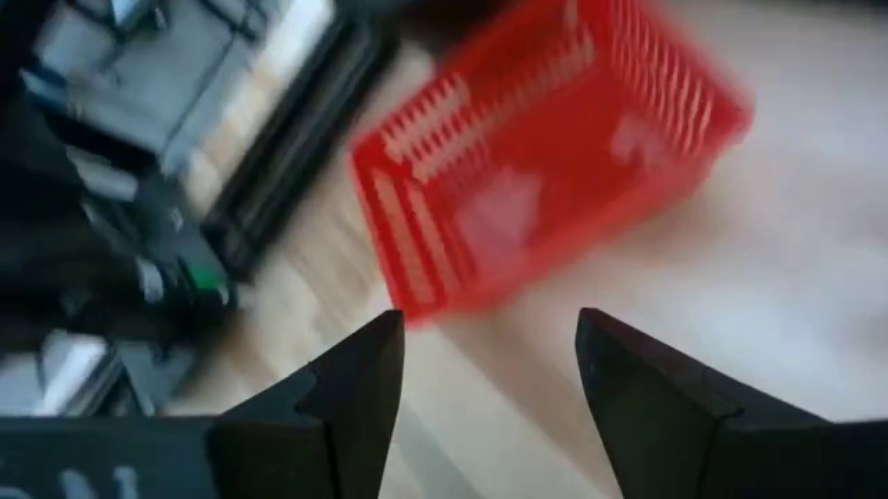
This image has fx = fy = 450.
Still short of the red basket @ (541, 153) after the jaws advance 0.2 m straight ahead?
No.
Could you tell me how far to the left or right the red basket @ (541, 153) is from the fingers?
Should be 41 mm to the right.
